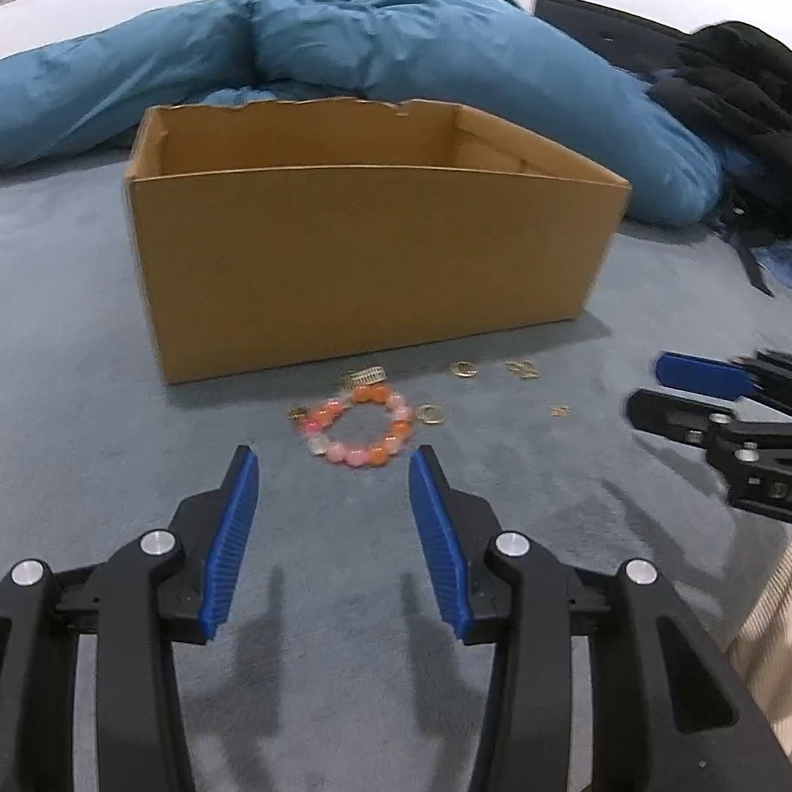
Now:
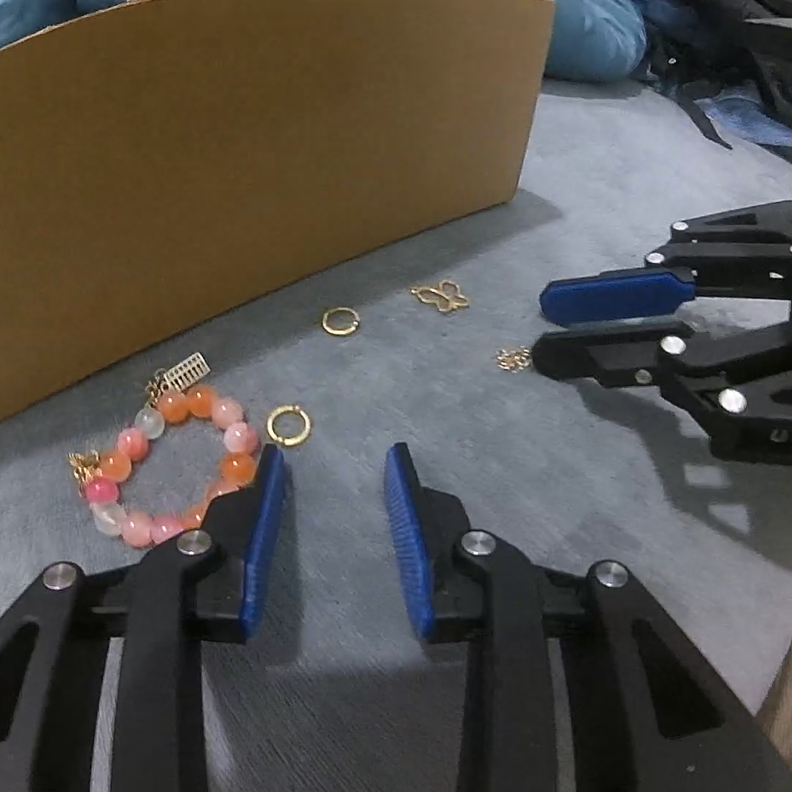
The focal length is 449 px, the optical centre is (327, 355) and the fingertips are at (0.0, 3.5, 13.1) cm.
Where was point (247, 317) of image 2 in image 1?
[401, 355]
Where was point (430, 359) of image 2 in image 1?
[514, 400]
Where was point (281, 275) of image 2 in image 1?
[429, 335]
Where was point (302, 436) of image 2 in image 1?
[439, 420]
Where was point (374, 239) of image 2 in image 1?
[485, 326]
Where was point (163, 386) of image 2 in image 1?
[352, 380]
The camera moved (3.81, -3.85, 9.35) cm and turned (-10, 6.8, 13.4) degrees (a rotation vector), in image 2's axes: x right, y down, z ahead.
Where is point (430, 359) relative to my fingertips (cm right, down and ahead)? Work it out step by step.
Same point in image 1: (514, 400)
Lens distortion: small
With the camera's turn undone = (514, 400) rotated by (10, -6.8, -13.4) degrees = (451, 285)
Parallax in y = 285 − 359 = -74 px
Pixels from centre = 285 − 355 = -70 px
Depth = (focal length × move down − pixels from centre × move ahead) / parallax = (449 × (-3.85) − (-70) × 9.35) / (-74) = (-1728.65 − (-654.5)) / (-74) = -1074.15 / (-74) = 14.5 cm
Right of the camera = (x − centre x) × depth / focal length = (430 − 327) × 14.5 / 449 = 3.3 cm
Down from the camera = (y − centre y) × depth / focal length = (359 − 355) × 14.5 / 449 = 0.1 cm
Offset = (right, down, depth) − fingertips = (3.3, 0.1, 14.5) − (0.0, 3.5, 13.1) = (3.3, -3.4, 1.4) cm
Would the fingertips close on that exact spot? no
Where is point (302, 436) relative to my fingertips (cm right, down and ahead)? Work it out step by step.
Same point in image 1: (439, 420)
Lens distortion: small
With the camera's turn undone = (439, 420) rotated by (10, -6.8, -13.4) degrees = (386, 320)
Parallax in y = 320 − 436 = -116 px
Pixels from centre = 320 − 355 = -35 px
Depth = (focal length × move down − pixels from centre × move ahead) / parallax = (449 × (-3.85) − (-35) × 9.35) / (-116) = (-1728.65 − (-327.25)) / (-116) = -1401.4 / (-116) = 12.1 cm
Right of the camera = (x − centre x) × depth / focal length = (302 − 327) × 12.1 / 449 = -0.7 cm
Down from the camera = (y − centre y) × depth / focal length = (436 − 355) × 12.1 / 449 = 2.2 cm
Offset = (right, down, depth) − fingertips = (-0.7, 2.2, 12.1) − (0.0, 3.5, 13.1) = (-0.7, -1.3, -1.0) cm
Would the fingertips close on that exact spot? maybe
